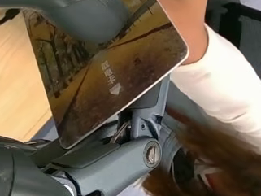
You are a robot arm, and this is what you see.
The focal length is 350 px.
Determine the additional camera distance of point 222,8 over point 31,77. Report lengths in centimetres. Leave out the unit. 48.9
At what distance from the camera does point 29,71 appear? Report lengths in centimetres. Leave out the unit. 53.3
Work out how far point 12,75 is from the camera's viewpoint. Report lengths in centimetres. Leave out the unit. 51.5
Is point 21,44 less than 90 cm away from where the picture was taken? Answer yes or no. yes
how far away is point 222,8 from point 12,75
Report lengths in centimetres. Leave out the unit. 72.1
